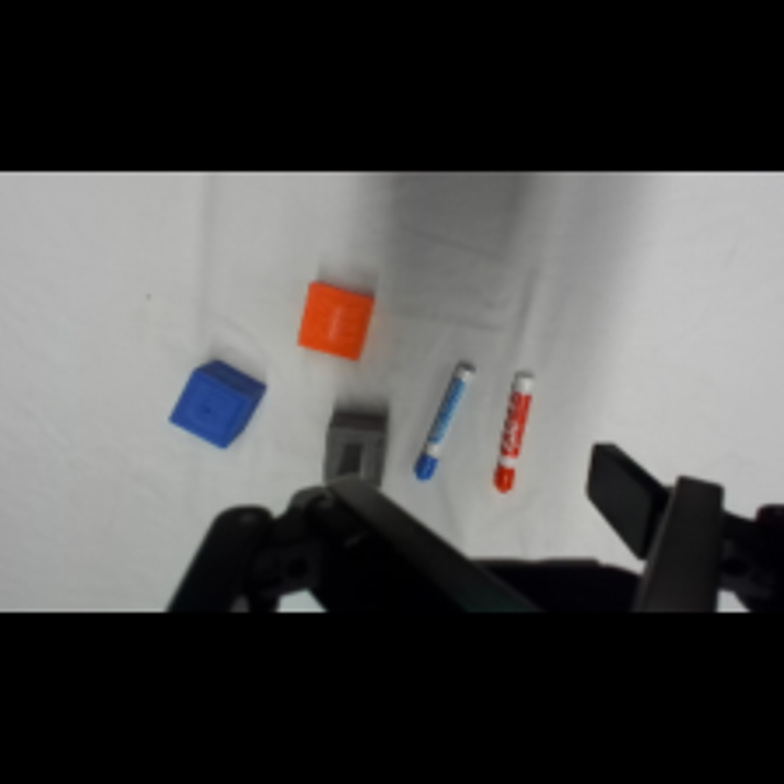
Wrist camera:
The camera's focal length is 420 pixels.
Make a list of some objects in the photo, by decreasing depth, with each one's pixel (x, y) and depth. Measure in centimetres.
red marker: [523, 386]; 42.1 cm
blue marker: [463, 376]; 41.3 cm
blue cube: [218, 404]; 37.3 cm
orange cube: [337, 320]; 36.0 cm

